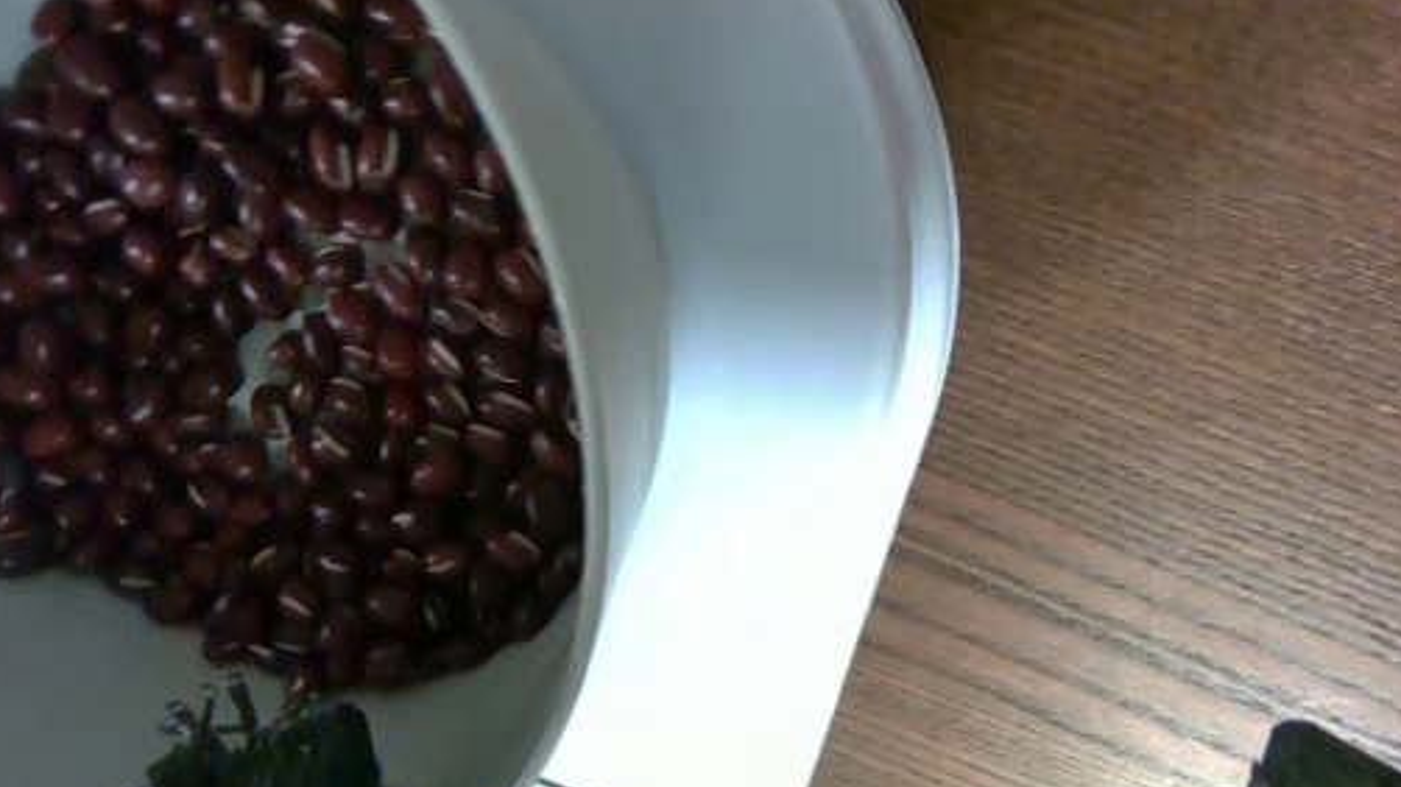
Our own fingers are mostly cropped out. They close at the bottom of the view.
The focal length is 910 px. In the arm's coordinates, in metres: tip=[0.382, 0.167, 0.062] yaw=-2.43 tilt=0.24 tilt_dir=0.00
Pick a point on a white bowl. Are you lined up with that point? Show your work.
White bowl: at (62, 668)
Where the gripper would land: (884, 570)
Error right in the image: about -0.103 m
Error up in the image: about -0.004 m
Image right, in the arm's axes = (cos(yaw), sin(yaw)) = (cos(-2.43), sin(-2.43)) = (-0.757, -0.653)
Image up, in the arm's axes = (-sin(yaw), cos(yaw)) = (0.653, -0.757)
Move = error right * image right + error up * image up = -0.103 * (-0.757, -0.653) + (-0.004) * (0.653, -0.757) = (0.075, 0.070) m
New position = tip + move = (0.382, 0.167) + (0.075, 0.070) = (0.457, 0.237) m
Length of the move = sqrt(0.075^2 + 0.070^2) = 0.103 m
Lined up (within 0.02 m)? 0.103 >= 0.02, so no
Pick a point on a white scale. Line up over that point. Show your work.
White scale: at (727, 29)
Where the gripper would land: (884, 570)
Error right in the image: about -0.017 m
Error up in the image: about 0.075 m
Image right, in the arm's axes = (cos(yaw), sin(yaw)) = (cos(-2.43), sin(-2.43)) = (-0.757, -0.653)
Image up, in the arm's axes = (-sin(yaw), cos(yaw)) = (0.653, -0.757)
Move = error right * image right + error up * image up = -0.017 * (-0.757, -0.653) + 0.075 * (0.653, -0.757) = (0.062, -0.046) m
New position = tip + move = (0.382, 0.167) + (0.062, -0.046) = (0.444, 0.121) m
Length of the move = sqrt(0.062^2 + (-0.046)^2) = 0.077 m
Lined up to begin with (within 0.02 m)? 0.077 >= 0.02, so no
